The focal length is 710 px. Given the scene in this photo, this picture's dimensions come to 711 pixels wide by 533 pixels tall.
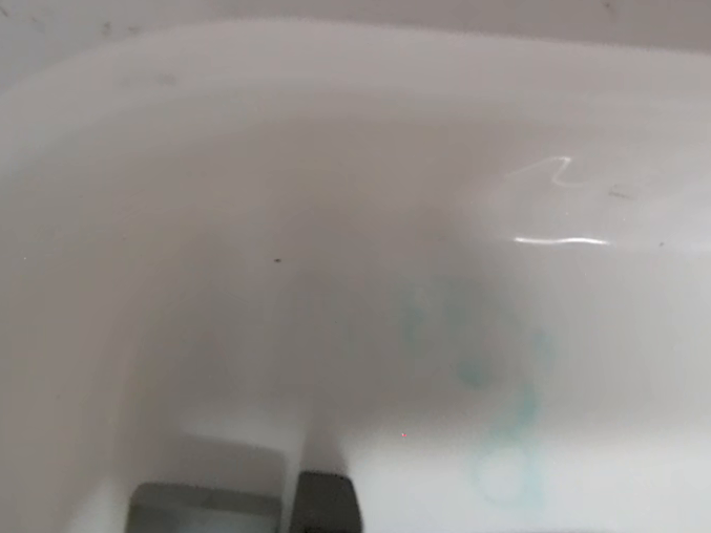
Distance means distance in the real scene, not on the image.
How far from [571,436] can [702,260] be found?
0.040 meters

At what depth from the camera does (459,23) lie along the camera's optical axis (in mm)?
131

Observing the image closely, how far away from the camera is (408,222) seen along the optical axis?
0.421 feet

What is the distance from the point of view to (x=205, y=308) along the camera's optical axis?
127mm

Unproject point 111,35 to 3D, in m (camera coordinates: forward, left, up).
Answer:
(0.128, 0.042, 0.038)

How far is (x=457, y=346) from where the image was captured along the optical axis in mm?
129

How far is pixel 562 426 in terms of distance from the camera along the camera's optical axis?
0.131 meters

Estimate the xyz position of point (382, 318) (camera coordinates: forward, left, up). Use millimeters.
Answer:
(128, -5, -9)

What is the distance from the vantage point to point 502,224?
128 mm

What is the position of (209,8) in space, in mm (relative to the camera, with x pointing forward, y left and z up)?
(129, 25, 43)

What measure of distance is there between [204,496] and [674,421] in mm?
88

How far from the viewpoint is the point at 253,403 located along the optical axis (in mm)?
127

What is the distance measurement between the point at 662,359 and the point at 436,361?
0.044 meters

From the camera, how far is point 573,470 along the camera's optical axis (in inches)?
5.16

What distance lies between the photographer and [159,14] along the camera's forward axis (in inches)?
5.07
